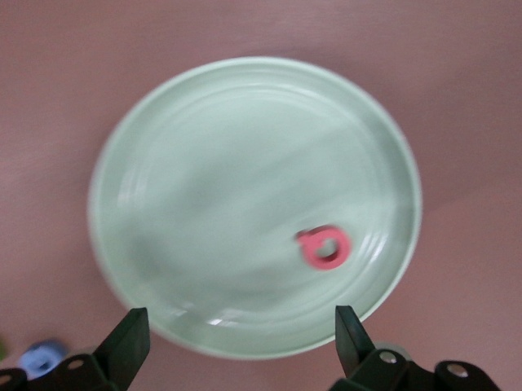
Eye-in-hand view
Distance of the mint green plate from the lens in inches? 8 inches.
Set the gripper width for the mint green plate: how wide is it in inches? 8 inches.
